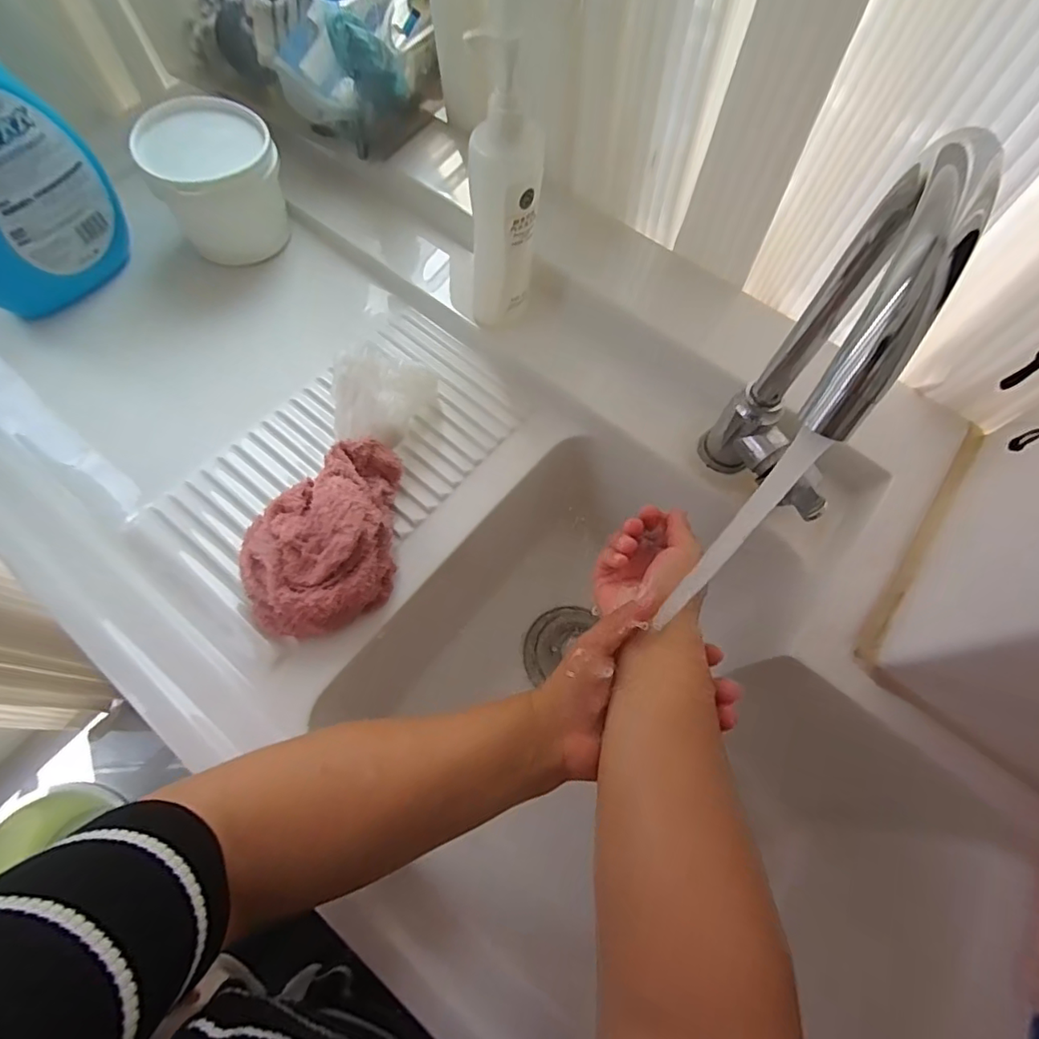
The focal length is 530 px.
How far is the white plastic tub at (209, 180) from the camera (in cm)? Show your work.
Edge pixels: (209, 95), (209, 261)
Physical size: about 17.0 cm
Size in the image = 261 - 95 = 166 px
Distance from the camera = focal length * physical size / size in the image = 530 * 17.0 / 166 = 54.3 cm
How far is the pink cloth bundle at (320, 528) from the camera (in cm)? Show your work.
Edge pixels: (334, 443), (334, 632)
Physical size: about 14.7 cm
Size in the image = 632 - 443 = 189 px
Distance from the camera = focal length * physical size / size in the image = 530 * 14.7 / 189 = 41.2 cm
